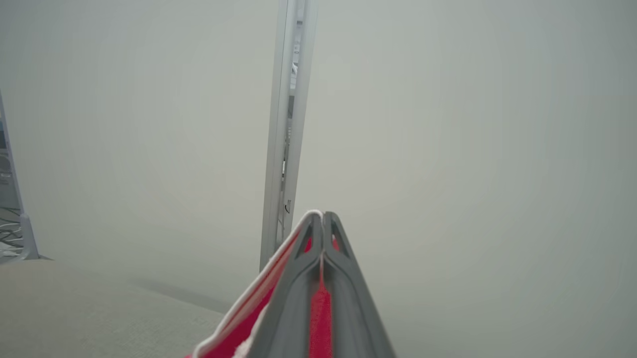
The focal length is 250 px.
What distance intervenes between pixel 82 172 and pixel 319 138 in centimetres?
72.9

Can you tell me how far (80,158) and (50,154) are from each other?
0.139 m

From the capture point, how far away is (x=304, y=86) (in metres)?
0.508

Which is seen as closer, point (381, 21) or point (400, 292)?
point (381, 21)

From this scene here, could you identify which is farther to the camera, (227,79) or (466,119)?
(227,79)

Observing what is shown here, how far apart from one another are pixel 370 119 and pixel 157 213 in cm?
61.2

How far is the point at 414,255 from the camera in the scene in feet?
1.705

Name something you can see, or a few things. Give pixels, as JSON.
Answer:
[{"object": "garment", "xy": [244, 323]}]

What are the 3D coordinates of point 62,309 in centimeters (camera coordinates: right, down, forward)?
(-37.4, 19.1, 33.9)

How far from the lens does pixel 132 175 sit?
0.661 meters

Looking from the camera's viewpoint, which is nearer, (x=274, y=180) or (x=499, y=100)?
(x=499, y=100)

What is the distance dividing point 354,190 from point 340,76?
0.768ft

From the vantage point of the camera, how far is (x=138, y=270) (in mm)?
738

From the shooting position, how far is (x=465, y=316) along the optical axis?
0.518 meters

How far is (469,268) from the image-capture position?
495mm

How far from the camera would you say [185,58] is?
0.550 meters

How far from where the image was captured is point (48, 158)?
2.393ft

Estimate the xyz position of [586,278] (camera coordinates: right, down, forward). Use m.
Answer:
(0.511, 0.189, 0.437)
